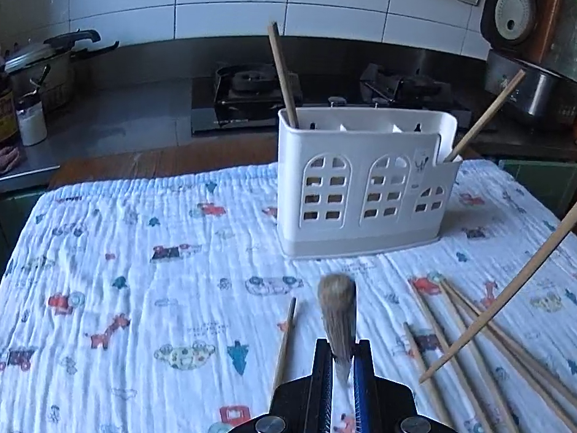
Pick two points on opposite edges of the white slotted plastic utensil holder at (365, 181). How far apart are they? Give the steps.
Physical size ≈ 15.6 cm
Opposite edges: (368, 253), (370, 107)
Size in the image = √((370 - 368)² + (253 - 107)²) = 146 px
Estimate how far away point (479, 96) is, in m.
1.176
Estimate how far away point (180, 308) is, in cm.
32.3
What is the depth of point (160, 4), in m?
0.796
